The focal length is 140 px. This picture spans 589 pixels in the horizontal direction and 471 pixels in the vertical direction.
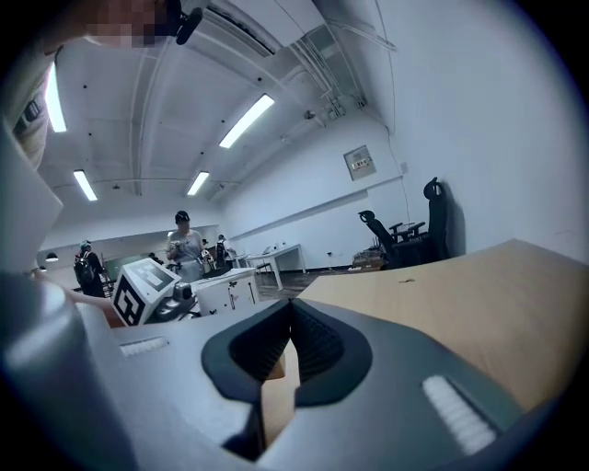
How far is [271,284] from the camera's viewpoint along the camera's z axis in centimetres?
299.2

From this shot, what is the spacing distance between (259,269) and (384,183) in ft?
12.249

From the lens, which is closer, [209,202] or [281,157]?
[281,157]

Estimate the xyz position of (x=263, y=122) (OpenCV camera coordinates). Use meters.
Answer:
(-0.545, -2.154, 2.347)

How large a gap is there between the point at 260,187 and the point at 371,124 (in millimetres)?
2997

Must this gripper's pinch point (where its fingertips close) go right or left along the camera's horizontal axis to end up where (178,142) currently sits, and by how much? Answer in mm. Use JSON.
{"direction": "left", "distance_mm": 2336}

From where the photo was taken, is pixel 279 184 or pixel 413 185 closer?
pixel 413 185

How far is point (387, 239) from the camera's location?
1.519 metres

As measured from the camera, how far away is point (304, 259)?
3.383m

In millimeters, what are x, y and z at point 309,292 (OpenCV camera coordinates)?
(83, 274, 588)

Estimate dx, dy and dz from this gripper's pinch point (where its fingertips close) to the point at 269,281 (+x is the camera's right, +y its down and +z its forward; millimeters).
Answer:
(-520, 1181, 3112)

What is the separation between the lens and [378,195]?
2.181 m

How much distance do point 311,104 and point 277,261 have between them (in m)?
3.721

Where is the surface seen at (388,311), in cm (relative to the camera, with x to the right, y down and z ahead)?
(27.2, 22.5, 31.0)

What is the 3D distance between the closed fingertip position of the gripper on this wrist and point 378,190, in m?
2.685

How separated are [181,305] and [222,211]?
18.754 ft

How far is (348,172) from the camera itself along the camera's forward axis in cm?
241.2

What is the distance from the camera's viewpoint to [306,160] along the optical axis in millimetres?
2861

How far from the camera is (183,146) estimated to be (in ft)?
7.576

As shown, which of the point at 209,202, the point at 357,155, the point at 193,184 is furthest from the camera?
the point at 209,202

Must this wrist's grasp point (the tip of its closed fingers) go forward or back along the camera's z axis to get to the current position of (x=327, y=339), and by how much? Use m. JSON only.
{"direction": "back", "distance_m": 0.042}

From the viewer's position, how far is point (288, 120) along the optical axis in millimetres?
2393

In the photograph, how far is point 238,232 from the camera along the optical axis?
469.8cm

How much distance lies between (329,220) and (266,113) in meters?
2.452

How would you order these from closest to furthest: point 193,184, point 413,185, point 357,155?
point 413,185, point 357,155, point 193,184

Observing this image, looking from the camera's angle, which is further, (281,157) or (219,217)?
(219,217)

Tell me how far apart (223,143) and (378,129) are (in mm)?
2741
